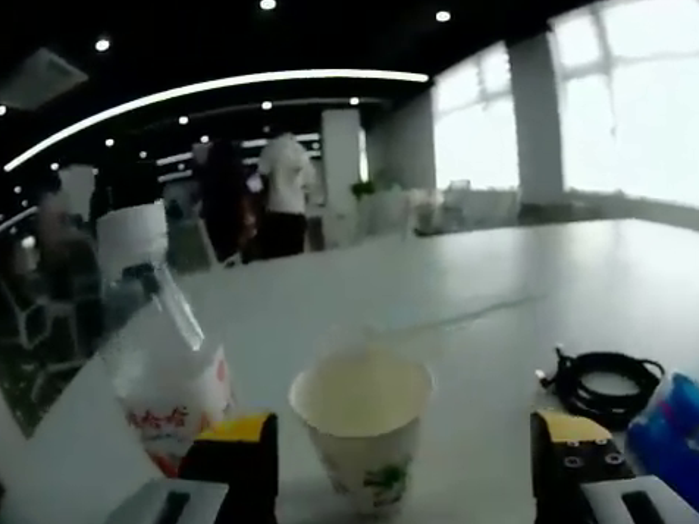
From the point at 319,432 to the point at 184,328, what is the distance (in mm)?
68

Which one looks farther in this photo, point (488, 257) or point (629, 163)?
point (629, 163)

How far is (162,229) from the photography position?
0.111 metres

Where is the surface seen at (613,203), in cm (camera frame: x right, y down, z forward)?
(192.8, -49.3, 168.0)

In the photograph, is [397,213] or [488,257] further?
[397,213]

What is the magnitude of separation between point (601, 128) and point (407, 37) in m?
2.552

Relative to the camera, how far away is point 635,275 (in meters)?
0.426

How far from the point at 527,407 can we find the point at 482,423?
4.2 cm

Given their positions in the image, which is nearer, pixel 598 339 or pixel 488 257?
pixel 598 339

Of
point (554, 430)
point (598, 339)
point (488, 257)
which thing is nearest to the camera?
point (554, 430)

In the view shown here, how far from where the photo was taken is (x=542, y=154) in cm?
233.3

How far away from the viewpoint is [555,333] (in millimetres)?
290

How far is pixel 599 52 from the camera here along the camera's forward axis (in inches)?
56.29

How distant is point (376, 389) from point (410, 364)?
24mm

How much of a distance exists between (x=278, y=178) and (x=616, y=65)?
2.817 m

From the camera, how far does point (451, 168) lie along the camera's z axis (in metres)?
3.812

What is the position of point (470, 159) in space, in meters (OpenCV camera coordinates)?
(1.405, -1.259, 3.391)

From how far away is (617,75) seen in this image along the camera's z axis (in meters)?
1.358

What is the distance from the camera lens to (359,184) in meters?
3.471

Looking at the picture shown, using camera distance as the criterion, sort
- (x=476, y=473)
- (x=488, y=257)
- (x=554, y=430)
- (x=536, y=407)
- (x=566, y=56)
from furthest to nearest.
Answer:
(x=566, y=56) → (x=488, y=257) → (x=536, y=407) → (x=476, y=473) → (x=554, y=430)

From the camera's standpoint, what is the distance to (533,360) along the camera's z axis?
25.2 cm

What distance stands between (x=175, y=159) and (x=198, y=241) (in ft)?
12.358

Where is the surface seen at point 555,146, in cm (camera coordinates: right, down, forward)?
(174.9, -107.1, 215.8)
